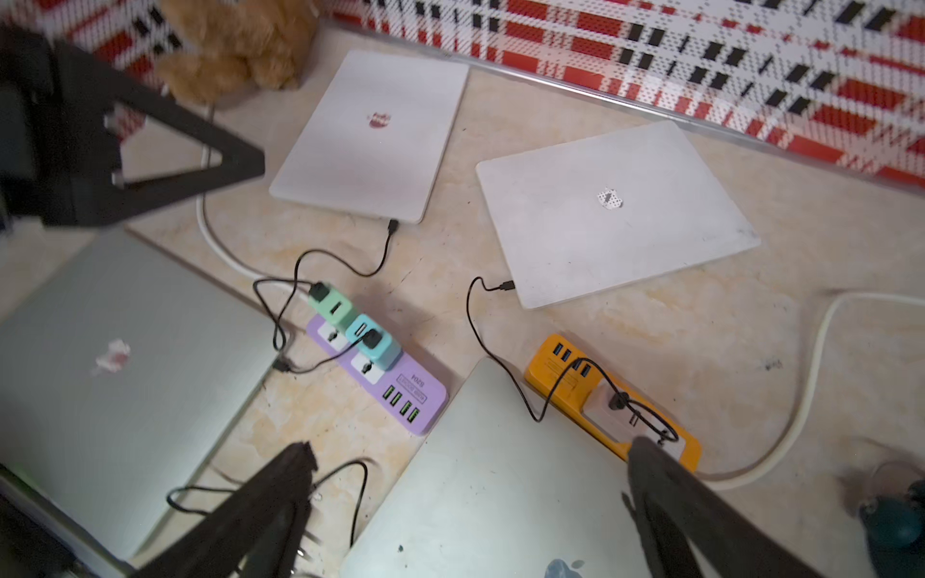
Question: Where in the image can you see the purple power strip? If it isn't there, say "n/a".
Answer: (419, 395)

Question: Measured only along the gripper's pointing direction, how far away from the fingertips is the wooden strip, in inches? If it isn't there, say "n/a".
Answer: n/a

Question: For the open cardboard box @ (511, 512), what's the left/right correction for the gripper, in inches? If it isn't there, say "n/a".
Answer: n/a

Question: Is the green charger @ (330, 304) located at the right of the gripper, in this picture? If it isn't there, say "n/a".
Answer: no

